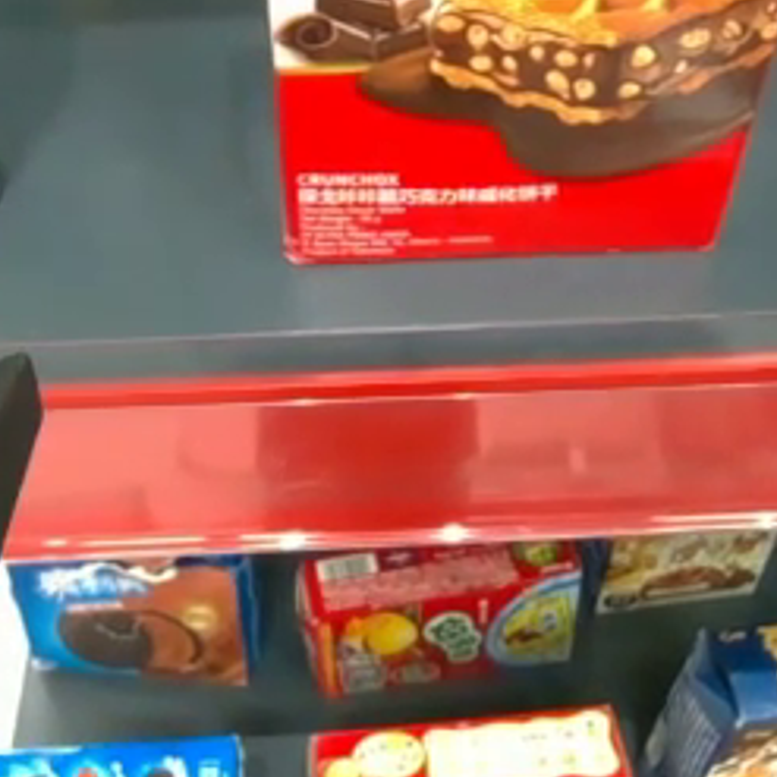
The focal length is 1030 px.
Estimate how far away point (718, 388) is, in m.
0.21
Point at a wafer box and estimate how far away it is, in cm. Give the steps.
Pixel: (533, 23)
Edges: (278, 70), (769, 70)
Size in pixels = 769 − 278 = 491 px
True size ≈ 9.2 cm
Distance = focal length × true size ÷ size in pixels = 1030 × 9.2 ÷ 491 = 19.3 cm
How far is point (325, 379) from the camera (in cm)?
21.0
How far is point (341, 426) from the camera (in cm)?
21.2
